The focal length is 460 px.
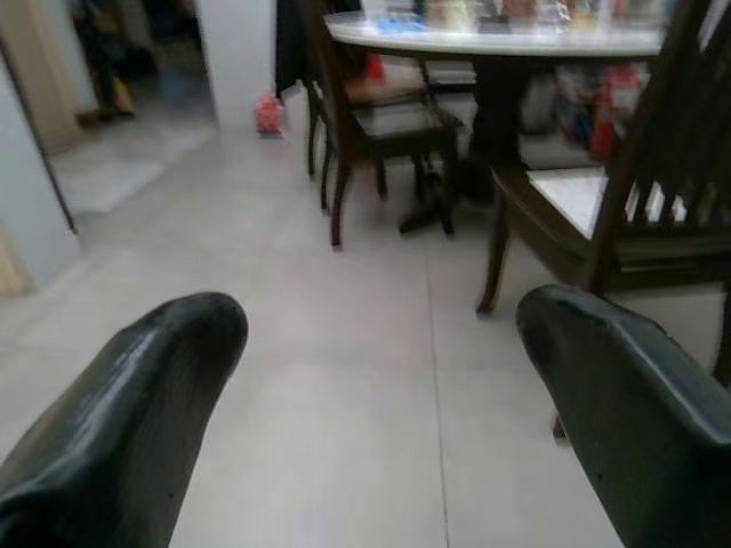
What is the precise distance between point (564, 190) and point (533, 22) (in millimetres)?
667

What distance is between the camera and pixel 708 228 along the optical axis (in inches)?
29.43

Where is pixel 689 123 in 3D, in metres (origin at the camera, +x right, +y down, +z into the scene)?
(0.429, -0.193, 0.615)

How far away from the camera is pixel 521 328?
0.109 metres

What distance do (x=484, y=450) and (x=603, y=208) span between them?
1.672ft

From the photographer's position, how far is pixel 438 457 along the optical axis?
0.903 m

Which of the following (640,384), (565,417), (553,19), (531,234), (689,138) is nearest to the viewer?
(640,384)

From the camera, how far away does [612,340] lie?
0.241 ft

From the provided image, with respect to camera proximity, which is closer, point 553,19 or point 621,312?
point 621,312

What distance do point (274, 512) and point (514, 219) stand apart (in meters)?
0.757

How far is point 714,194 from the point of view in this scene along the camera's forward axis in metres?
0.717

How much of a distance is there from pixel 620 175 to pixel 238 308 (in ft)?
2.294

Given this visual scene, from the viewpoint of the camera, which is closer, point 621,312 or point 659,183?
point 621,312

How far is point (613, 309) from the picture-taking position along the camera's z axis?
8.1 cm

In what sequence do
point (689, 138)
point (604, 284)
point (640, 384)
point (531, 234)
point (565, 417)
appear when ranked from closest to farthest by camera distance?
point (640, 384)
point (565, 417)
point (689, 138)
point (604, 284)
point (531, 234)

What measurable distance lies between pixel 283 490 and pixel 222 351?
2.848 ft

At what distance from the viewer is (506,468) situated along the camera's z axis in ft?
2.873

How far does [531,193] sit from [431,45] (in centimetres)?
45.2

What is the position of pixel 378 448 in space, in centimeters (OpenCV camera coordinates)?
(2.4, 35.8, 92.4)

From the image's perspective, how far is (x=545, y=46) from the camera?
103.3cm

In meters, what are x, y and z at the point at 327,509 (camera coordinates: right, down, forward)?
(-0.070, 0.432, 0.830)

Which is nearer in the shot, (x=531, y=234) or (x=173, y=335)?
(x=173, y=335)

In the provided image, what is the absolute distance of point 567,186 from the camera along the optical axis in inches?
38.98
